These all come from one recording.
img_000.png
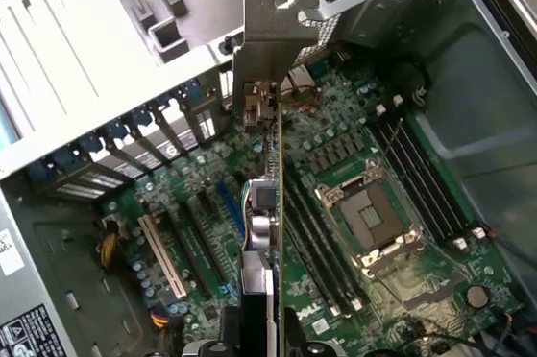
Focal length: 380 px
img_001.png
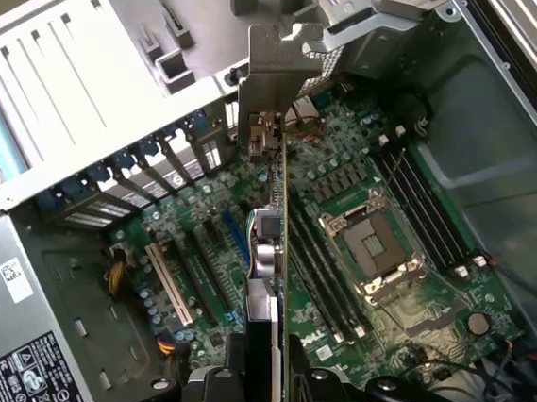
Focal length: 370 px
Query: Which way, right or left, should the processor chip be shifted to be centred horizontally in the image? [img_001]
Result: Left.
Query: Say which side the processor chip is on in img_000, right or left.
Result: Right.
